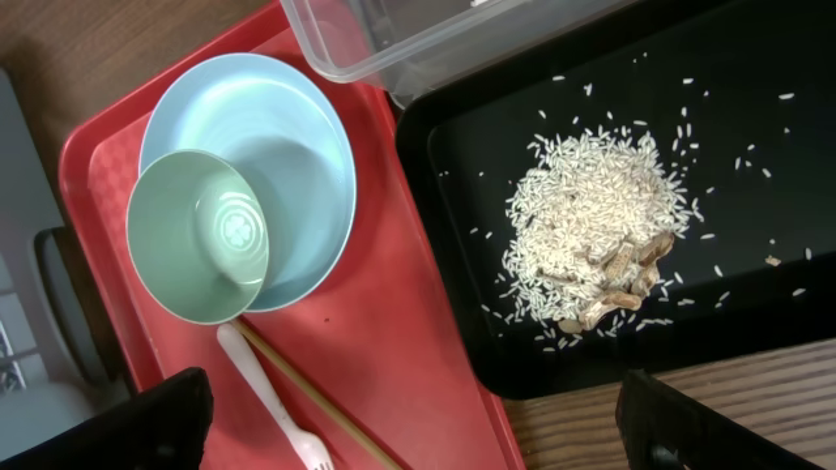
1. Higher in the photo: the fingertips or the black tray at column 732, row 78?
the black tray at column 732, row 78
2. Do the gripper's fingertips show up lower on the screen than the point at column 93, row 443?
no
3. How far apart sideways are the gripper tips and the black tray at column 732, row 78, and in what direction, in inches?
right by 6.9 inches
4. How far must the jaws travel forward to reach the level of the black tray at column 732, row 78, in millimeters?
175 millimeters
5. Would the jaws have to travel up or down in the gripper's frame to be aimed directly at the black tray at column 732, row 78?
up
